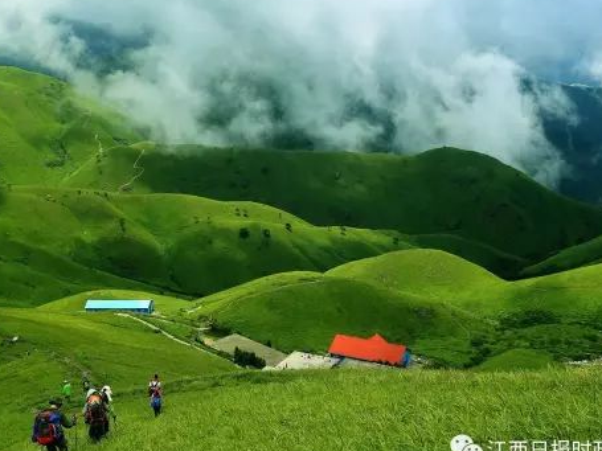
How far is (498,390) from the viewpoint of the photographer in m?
24.3

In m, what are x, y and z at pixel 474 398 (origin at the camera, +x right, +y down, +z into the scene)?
(5.39, 5.42, 22.30)

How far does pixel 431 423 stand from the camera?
19187 mm

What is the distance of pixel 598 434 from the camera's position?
15870 millimetres

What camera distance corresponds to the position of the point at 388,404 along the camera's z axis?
2480 cm

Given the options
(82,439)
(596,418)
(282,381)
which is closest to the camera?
(596,418)

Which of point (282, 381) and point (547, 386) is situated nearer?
point (547, 386)

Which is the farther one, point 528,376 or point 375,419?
point 528,376

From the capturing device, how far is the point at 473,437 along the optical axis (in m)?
17.3

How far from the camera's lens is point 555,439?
16054 millimetres

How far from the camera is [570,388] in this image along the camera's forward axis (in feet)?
74.7

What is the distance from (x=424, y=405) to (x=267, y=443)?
5.17 meters

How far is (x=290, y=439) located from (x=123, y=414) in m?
29.3

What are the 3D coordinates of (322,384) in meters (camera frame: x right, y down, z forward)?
(1.05, 8.02, 35.61)

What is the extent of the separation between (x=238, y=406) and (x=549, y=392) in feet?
49.4

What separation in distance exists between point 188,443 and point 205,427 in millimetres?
3087

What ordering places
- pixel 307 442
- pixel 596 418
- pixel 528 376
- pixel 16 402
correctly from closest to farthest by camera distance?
pixel 596 418
pixel 307 442
pixel 528 376
pixel 16 402

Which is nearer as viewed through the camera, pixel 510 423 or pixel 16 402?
pixel 510 423

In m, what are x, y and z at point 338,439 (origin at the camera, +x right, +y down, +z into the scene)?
(1.03, 6.05, 19.94)

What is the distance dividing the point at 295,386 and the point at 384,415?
14406 mm

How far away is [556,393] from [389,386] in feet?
33.9

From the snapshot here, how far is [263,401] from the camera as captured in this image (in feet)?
107

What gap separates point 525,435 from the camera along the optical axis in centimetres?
1683
